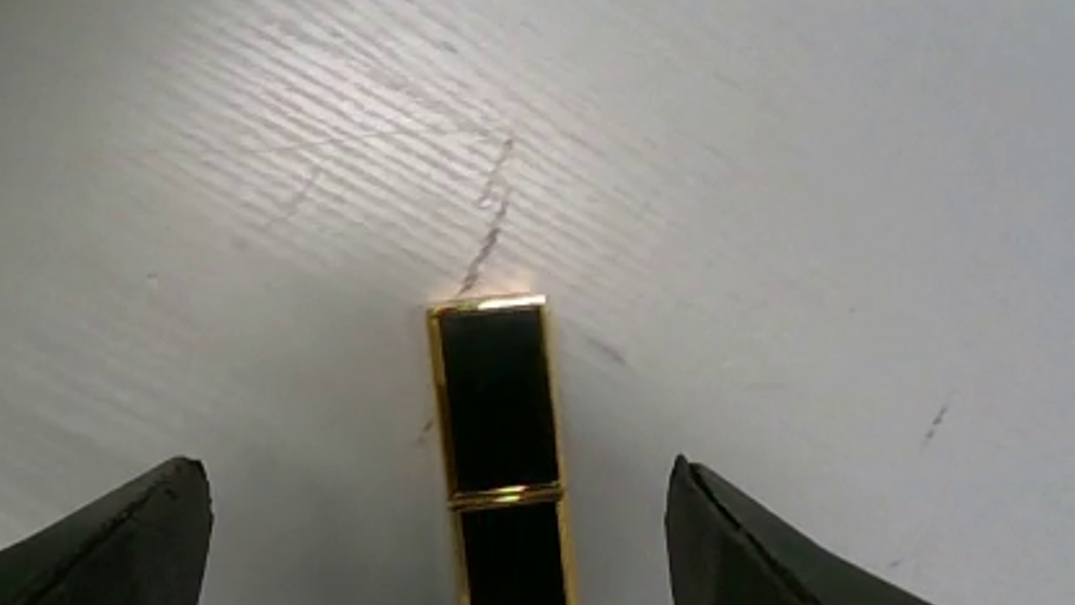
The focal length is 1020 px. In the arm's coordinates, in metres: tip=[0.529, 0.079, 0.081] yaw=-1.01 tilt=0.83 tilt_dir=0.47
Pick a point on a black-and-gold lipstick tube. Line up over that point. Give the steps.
Black-and-gold lipstick tube: pixel (505, 492)
Going straight down, the gripper lands at: (420, 434)
Gap right in the picture ≈ 0.016 m
Gap up in the picture ≈ -0.009 m
Picture right, in the arm's axes = (cos(yaw), sin(yaw)) = (cos(-1.01), sin(-1.01)) = (0.532, -0.847)
Picture up, in the arm's axes = (-sin(yaw), cos(yaw)) = (0.847, 0.532)
Move = gap right × picture right + gap up × picture up = 0.016 × (0.532, -0.847) + (-0.009) × (0.847, 0.532) = (0.001, -0.018) m
Goal = tip + move = (0.529, 0.079) + (0.001, -0.018) = (0.530, 0.061) m
Distance to move = √(0.001² + (-0.018)²) = 0.018 m
Lined up to begin with (within 0.02 m)? 0.018 < 0.02, so yes
